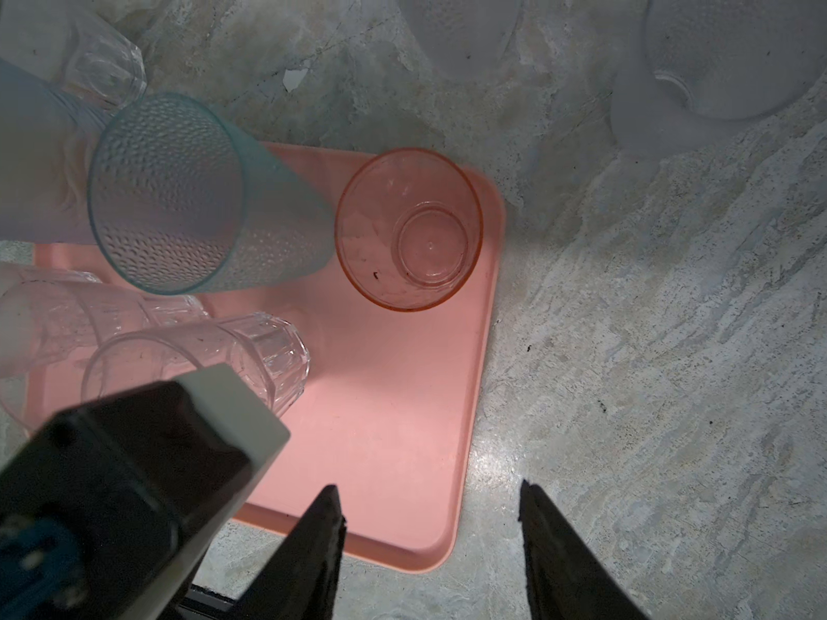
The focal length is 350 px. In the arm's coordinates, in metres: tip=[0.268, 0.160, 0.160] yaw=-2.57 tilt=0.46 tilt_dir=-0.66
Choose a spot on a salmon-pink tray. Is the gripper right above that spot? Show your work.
Salmon-pink tray: at (379, 420)
Where the gripper would land: (461, 376)
Error right in the picture ≈ -0.060 m
Error up in the picture ≈ -0.034 m
Picture right, in the arm's axes = (cos(yaw), sin(yaw)) = (cos(-2.57), sin(-2.57)) = (-0.841, -0.541)
Picture up, in the arm's axes = (-sin(yaw), cos(yaw)) = (0.541, -0.841)
Move = error right × picture right + error up × picture up = -0.060 × (-0.841, -0.541) + (-0.034) × (0.541, -0.841) = (0.032, 0.061) m
Goal = tip + move = (0.268, 0.160) + (0.032, 0.061) = (0.300, 0.221) m
Length of the move = √(0.032² + 0.061²) = 0.069 m
Lined up (within 0.02 m)? 0.069 ≥ 0.02, so no
